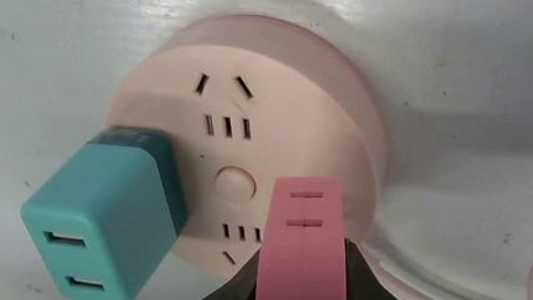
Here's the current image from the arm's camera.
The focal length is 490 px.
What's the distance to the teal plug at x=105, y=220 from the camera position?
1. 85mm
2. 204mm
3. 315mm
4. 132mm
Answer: 4
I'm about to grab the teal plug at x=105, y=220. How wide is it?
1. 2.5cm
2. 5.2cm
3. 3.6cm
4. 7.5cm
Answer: 2
